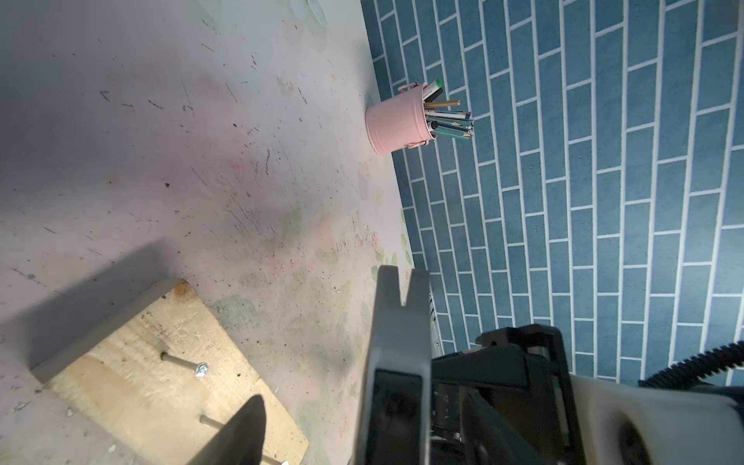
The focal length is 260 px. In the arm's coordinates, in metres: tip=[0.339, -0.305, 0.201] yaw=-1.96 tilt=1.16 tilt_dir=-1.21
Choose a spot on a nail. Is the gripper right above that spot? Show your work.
Nail: pixel (183, 362)
Spot straight below the gripper: (173, 360)
Error right in the picture ~ 0.005 m
Error up in the picture ~ -0.002 m
Picture right, in the arm's axes = (cos(yaw), sin(yaw)) = (cos(-1.96), sin(-1.96)) = (-0.379, -0.925)
Picture up, in the arm's axes = (-sin(yaw), cos(yaw)) = (0.925, -0.379)
Move = error right * picture right + error up * picture up = 0.005 * (-0.379, -0.925) + (-0.002) * (0.925, -0.379) = (-0.004, -0.004) m
New position = tip + move = (0.339, -0.305) + (-0.004, -0.004) = (0.335, -0.309) m
Length of the move = sqrt((-0.004)**2 + (-0.004)**2) = 0.006 m
Lined up (within 0.02 m)? 0.006 < 0.02, so yes
